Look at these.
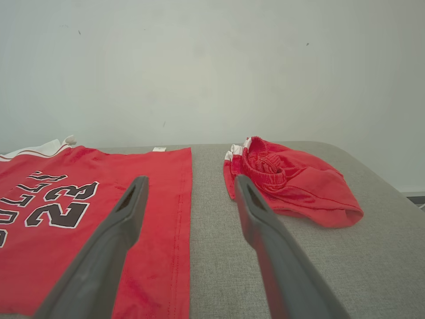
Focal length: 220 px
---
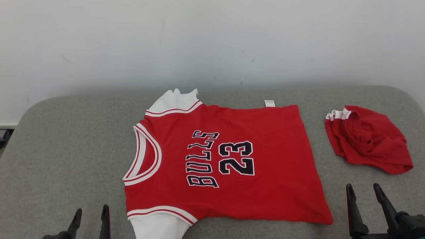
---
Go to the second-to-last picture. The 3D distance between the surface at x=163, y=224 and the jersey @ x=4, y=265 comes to 17.3 centimetres.
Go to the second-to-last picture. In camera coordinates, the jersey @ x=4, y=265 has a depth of 20.9 centimetres.
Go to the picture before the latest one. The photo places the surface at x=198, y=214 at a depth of 28.3 centimetres.
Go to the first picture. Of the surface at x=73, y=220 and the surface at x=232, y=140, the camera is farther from the surface at x=232, y=140.
